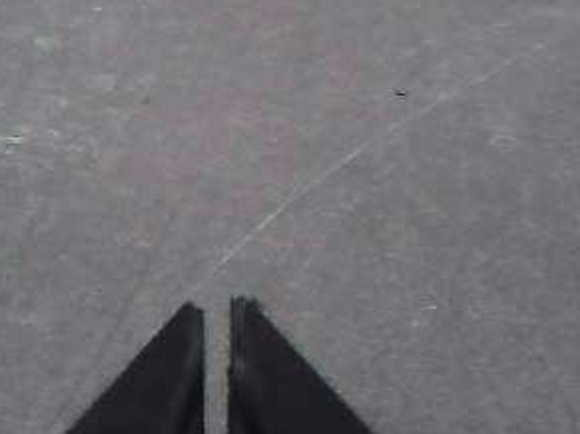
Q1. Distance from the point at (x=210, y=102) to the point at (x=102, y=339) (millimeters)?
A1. 165 millimeters.

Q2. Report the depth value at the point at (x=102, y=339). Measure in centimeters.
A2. 29.9 centimeters.

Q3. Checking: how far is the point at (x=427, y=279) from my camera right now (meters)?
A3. 0.349 meters.

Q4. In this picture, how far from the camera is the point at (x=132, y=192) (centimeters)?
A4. 36.4 centimeters.

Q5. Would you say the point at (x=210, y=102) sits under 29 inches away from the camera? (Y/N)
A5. Y.

